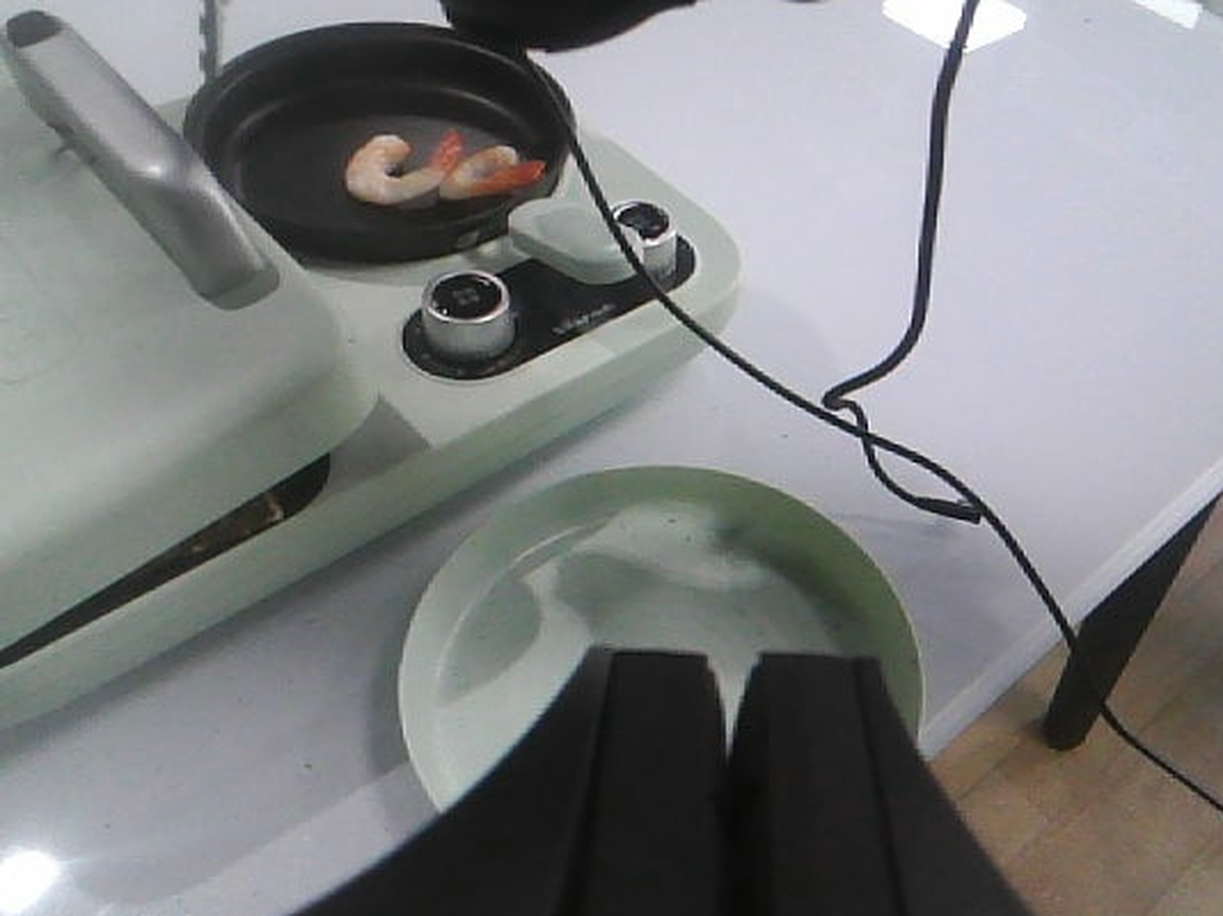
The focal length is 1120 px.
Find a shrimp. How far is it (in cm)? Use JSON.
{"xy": [374, 179], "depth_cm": 49.4}
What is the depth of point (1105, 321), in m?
0.581
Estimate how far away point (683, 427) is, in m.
0.504
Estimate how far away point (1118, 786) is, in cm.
129.6
